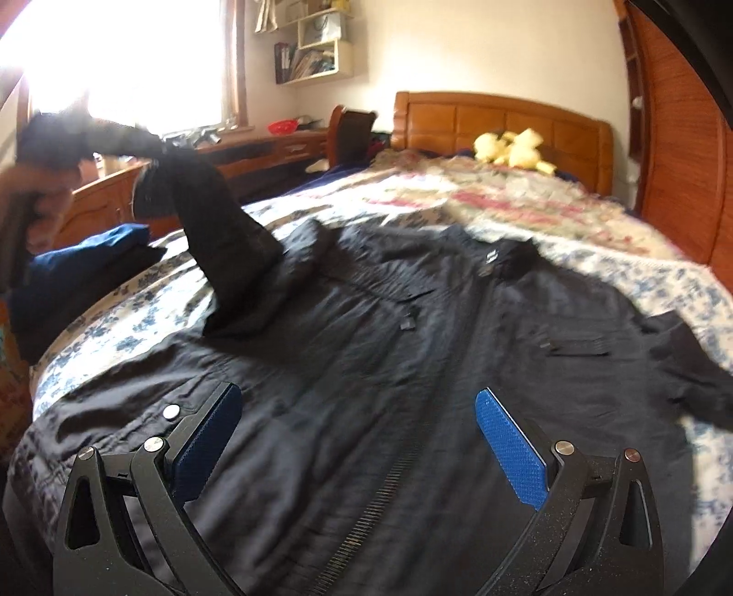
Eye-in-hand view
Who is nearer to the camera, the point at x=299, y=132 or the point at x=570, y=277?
The point at x=570, y=277.
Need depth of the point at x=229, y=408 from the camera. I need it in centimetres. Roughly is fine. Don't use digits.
Nine centimetres.
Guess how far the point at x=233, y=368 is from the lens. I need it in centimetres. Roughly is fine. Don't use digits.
Twenty-two centimetres.
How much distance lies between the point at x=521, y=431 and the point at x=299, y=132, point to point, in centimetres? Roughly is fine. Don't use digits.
One hundred ninety-five centimetres.
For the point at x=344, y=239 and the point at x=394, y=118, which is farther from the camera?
The point at x=394, y=118.
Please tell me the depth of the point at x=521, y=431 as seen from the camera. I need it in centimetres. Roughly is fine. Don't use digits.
Seven centimetres.
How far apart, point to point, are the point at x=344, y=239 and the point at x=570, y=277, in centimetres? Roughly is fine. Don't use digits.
Thirty-five centimetres.
